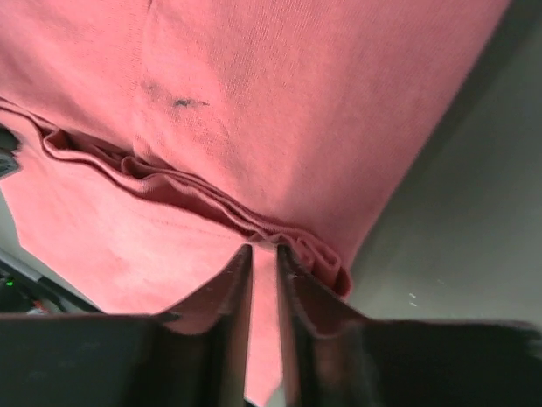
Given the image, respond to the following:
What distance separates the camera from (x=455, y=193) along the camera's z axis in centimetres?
10.2

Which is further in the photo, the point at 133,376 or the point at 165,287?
the point at 165,287

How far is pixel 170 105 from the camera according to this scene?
12.3cm

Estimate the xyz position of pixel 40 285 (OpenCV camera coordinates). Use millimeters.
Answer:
(-333, 119, 491)

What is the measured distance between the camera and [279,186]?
0.404ft

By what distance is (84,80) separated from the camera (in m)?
0.140

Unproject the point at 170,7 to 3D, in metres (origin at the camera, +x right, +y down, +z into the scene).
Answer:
(-0.031, -0.059, 0.103)

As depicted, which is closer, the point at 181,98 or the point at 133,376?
the point at 133,376

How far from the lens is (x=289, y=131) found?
110 mm

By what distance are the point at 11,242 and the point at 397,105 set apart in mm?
508

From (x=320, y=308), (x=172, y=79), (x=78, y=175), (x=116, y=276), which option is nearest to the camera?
(x=320, y=308)

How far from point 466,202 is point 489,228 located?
0.011 meters

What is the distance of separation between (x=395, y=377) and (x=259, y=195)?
0.336ft

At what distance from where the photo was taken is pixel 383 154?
10.2 centimetres

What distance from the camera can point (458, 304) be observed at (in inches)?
4.98

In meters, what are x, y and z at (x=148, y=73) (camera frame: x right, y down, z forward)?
(-0.044, -0.046, 0.121)

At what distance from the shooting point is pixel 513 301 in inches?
4.48

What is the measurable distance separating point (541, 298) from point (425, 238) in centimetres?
3.9

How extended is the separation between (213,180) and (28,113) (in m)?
0.107

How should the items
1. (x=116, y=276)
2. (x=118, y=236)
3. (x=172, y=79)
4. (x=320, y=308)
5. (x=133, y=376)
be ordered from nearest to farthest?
(x=133, y=376)
(x=320, y=308)
(x=172, y=79)
(x=118, y=236)
(x=116, y=276)

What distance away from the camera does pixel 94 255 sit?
0.244 m

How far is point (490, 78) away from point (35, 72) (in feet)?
0.574

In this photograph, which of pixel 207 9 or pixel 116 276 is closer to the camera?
pixel 207 9
